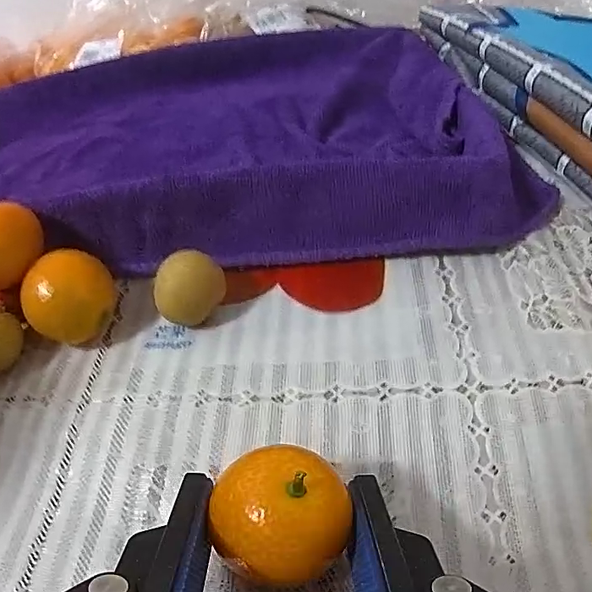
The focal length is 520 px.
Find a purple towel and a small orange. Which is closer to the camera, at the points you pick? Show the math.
Purple towel: at (319, 146), depth: about 23.6 cm
Small orange: at (281, 512), depth: about 9.9 cm
Compare the depths: 9.9 < 23.6
Answer: small orange
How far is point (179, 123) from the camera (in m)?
0.289
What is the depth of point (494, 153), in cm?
17.3
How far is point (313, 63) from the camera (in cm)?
30.8
